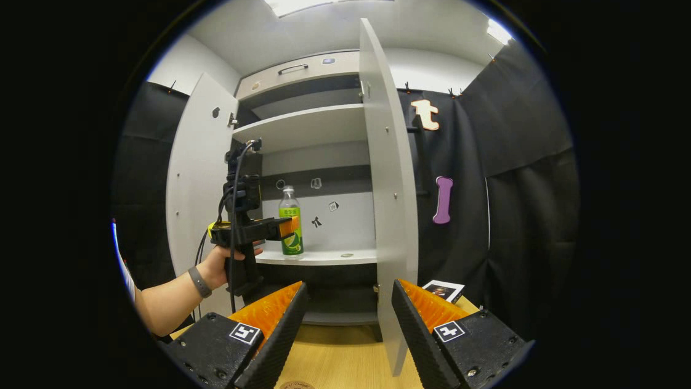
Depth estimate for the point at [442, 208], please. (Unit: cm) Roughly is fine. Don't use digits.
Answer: one hundred four centimetres
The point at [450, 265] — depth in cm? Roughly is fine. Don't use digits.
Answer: one hundred six centimetres
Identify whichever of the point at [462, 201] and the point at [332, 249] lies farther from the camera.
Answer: the point at [462, 201]
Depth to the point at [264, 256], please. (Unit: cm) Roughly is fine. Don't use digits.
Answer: fifty-six centimetres
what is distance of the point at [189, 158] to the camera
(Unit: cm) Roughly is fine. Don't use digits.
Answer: forty-one centimetres
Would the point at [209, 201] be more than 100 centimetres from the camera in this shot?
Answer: no
